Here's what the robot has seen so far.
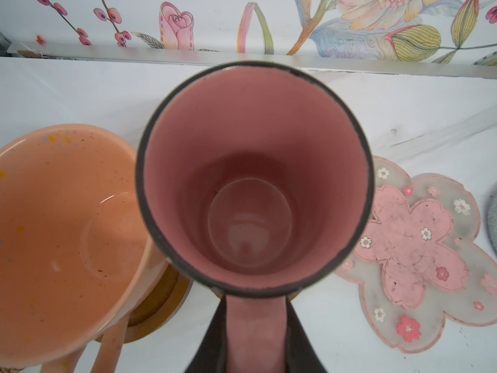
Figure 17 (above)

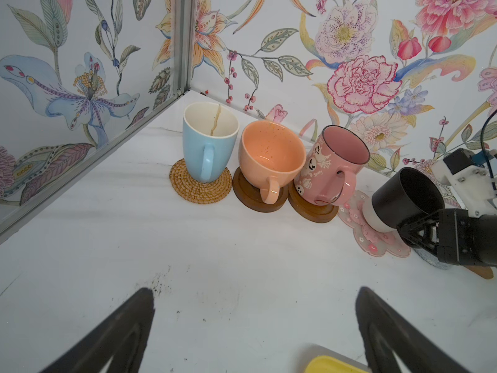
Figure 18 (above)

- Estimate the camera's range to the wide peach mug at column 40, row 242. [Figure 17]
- roughly 6 inches
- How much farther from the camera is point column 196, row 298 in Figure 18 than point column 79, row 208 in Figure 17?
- 3 inches
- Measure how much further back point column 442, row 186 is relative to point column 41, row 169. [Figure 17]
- roughly 2 inches
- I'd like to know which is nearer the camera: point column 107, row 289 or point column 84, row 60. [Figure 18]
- point column 107, row 289
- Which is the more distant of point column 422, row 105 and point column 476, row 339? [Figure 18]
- point column 422, row 105
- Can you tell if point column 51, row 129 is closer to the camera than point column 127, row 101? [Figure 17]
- yes
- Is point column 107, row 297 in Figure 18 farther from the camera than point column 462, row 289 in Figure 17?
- yes
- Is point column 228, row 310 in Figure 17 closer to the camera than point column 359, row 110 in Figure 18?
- yes
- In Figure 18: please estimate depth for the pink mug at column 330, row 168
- roughly 13 inches
